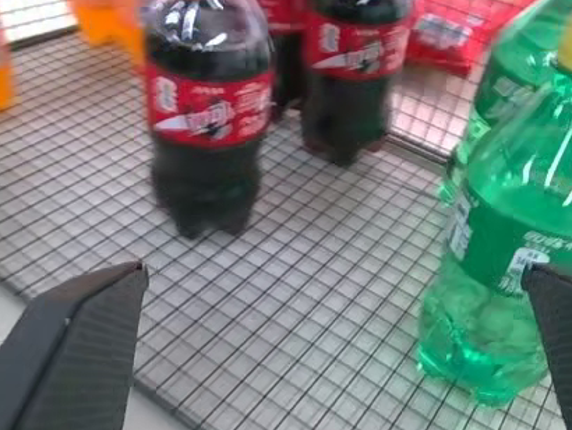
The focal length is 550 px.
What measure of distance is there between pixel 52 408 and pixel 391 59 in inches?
12.28

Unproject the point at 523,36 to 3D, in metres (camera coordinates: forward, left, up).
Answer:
(0.279, -0.119, 0.089)

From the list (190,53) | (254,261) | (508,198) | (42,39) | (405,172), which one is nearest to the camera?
(508,198)

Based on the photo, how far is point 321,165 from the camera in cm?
39.4

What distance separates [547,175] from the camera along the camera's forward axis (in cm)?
17.3

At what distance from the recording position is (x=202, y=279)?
29.8cm

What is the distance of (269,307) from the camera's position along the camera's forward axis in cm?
28.8

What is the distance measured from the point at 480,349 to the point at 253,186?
0.478 ft

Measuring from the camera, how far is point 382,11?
314 mm

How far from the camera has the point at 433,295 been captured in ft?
0.754

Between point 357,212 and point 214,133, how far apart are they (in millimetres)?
130

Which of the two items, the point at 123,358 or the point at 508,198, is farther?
the point at 508,198

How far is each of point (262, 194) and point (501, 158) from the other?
0.196m

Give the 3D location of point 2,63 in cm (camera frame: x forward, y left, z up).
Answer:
(35.7, 18.3, 9.8)

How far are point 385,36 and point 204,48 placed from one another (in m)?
0.123

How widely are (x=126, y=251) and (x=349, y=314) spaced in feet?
0.423

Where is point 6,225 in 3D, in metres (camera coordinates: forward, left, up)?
(0.312, 0.160, -0.006)

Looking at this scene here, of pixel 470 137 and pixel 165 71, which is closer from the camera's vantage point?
pixel 165 71

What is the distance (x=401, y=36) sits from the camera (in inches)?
13.04

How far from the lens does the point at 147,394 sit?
0.783 ft

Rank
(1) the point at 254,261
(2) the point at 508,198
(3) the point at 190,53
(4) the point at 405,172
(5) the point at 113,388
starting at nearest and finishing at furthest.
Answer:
(5) the point at 113,388, (2) the point at 508,198, (3) the point at 190,53, (1) the point at 254,261, (4) the point at 405,172

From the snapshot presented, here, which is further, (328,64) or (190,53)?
(328,64)

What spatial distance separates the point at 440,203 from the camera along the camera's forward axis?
14.80 inches
